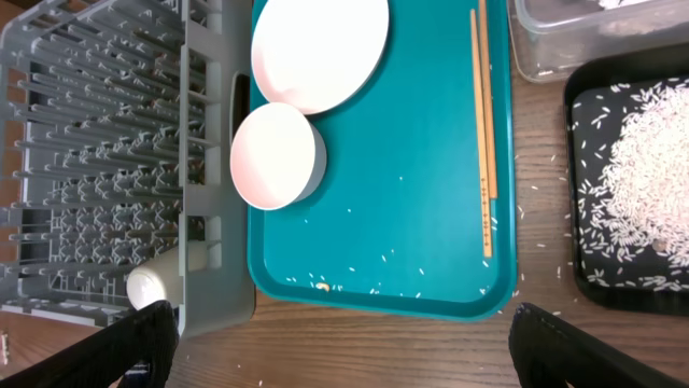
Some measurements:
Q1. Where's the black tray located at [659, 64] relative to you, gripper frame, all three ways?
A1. Right: 240 mm, up: 51 mm, forward: 209 mm.

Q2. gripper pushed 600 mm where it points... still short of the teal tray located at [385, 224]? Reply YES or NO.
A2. NO.

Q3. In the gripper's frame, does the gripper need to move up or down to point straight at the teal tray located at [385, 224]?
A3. Down.

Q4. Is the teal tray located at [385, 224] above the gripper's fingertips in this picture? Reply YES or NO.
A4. YES.

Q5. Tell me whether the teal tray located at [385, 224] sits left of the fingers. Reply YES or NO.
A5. NO.

